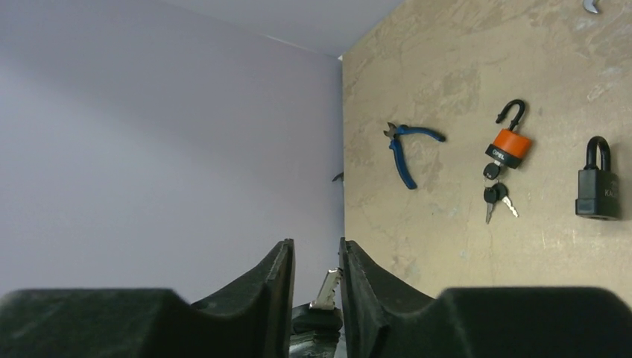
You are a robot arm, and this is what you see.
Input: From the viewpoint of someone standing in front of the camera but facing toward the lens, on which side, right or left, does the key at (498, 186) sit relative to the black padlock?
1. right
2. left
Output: 1.
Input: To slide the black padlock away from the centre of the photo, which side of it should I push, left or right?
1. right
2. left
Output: 2.
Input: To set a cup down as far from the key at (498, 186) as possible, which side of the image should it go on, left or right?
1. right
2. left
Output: 2.
